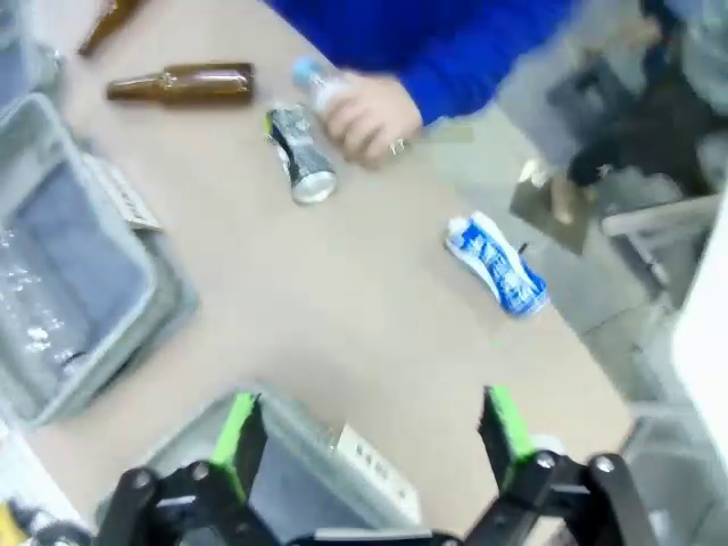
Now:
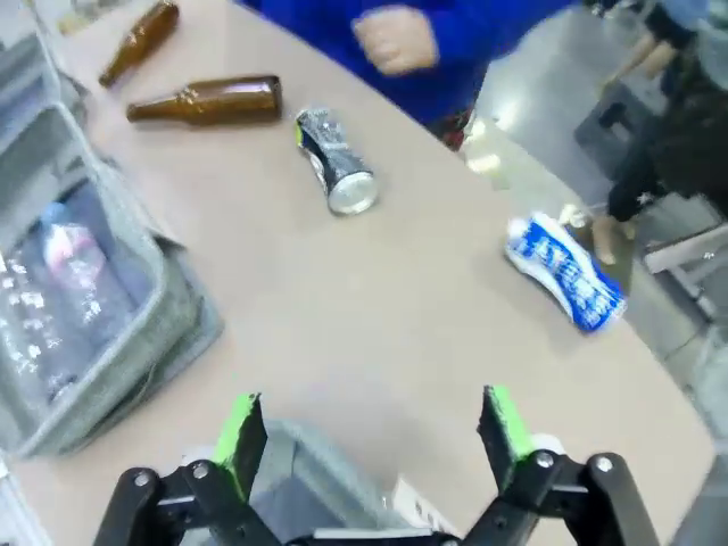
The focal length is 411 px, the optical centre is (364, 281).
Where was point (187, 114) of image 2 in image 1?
[163, 96]
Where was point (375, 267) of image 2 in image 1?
[331, 251]
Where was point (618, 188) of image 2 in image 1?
[580, 156]
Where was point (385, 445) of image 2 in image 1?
[333, 403]
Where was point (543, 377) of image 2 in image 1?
[469, 352]
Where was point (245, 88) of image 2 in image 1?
[220, 75]
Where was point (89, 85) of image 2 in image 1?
[67, 54]
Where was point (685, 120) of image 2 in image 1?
[654, 104]
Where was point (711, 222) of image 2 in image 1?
[672, 196]
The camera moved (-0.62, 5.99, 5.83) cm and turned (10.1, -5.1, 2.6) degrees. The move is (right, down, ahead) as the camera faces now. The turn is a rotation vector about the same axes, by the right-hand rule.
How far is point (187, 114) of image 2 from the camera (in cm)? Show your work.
In image 1: (163, 96)
Lens distortion: too large to triangulate
Depth by eye: about 41.0 cm
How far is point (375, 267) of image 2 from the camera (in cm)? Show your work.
In image 1: (331, 251)
Lens distortion: small
With the camera's turn undone = (331, 251) rotated by (-10.1, 5.1, -2.6) degrees = (368, 324)
Shift in y = 324 - 267 = 57 px
Pixels from centre = 324 - 281 = 43 px
Depth = (focal length * move down - pixels from centre * move ahead) / shift = (411 * 5.99 - 43 * 5.83) / 57 = (2461.89 - 250.69) / 57 = 2211.2 / 57 = 38.8 cm
